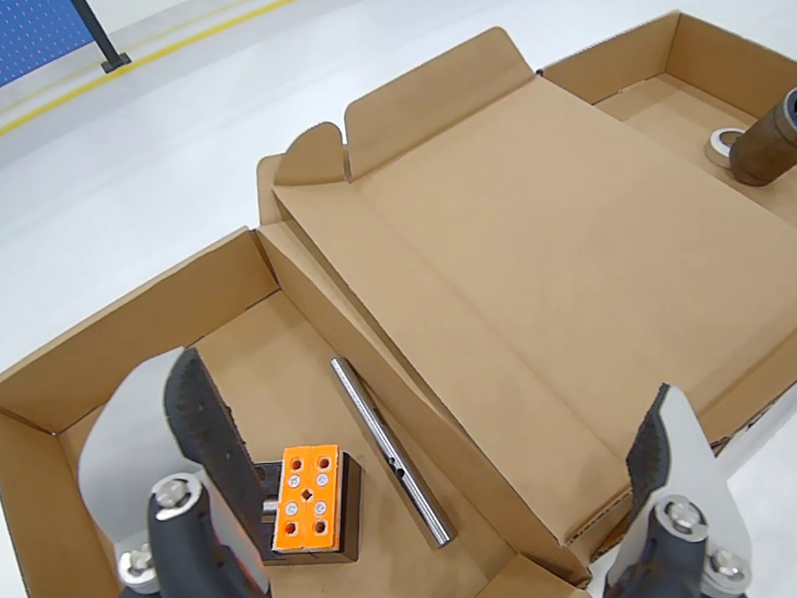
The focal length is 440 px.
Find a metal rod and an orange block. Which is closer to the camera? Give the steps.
Metal rod: at (439, 533), depth ≈ 25.9 cm
Orange block: at (308, 519), depth ≈ 23.2 cm
Compare the depths: 23.2 < 25.9
Answer: orange block
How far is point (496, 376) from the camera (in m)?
0.25
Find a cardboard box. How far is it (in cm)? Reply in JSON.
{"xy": [544, 246], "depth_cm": 30.4}
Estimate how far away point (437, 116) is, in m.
0.37
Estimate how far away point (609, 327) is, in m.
0.27
